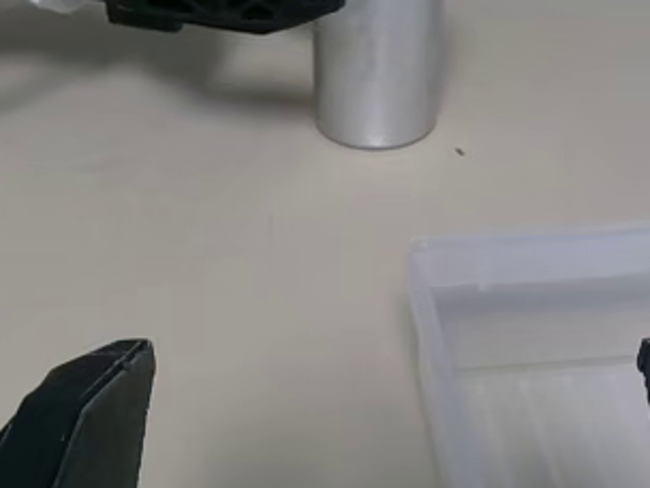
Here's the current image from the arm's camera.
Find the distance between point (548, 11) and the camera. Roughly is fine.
approx. 0.44 m
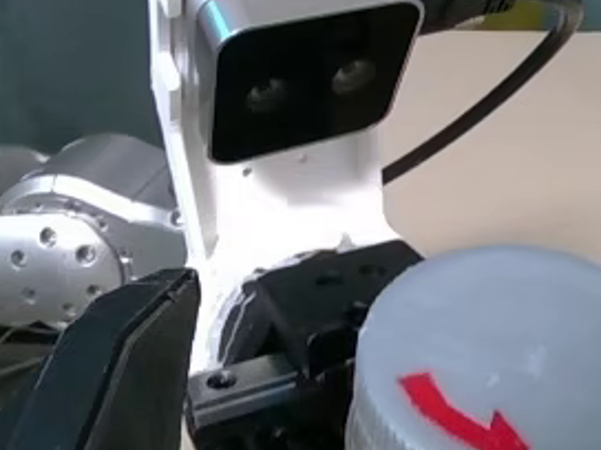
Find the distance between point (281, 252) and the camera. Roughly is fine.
approx. 0.21 m
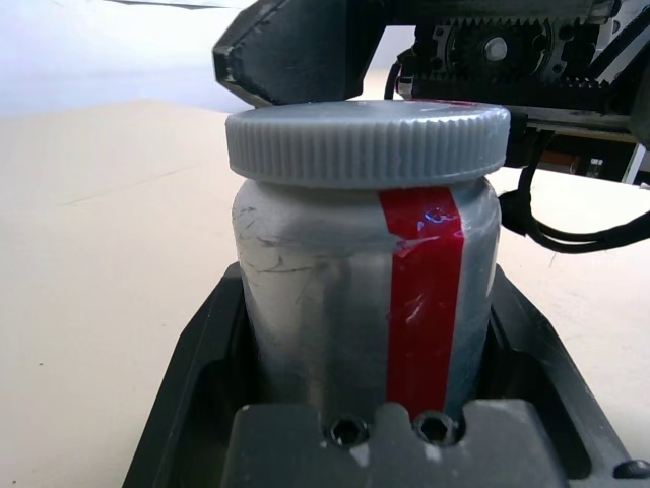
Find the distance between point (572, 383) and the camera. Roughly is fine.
approx. 0.07 m
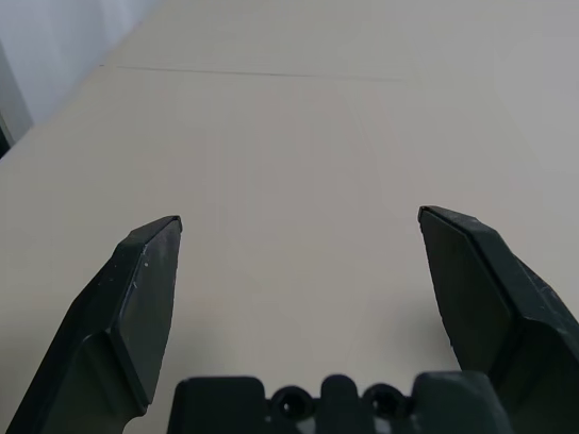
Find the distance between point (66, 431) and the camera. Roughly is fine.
approx. 0.07 m
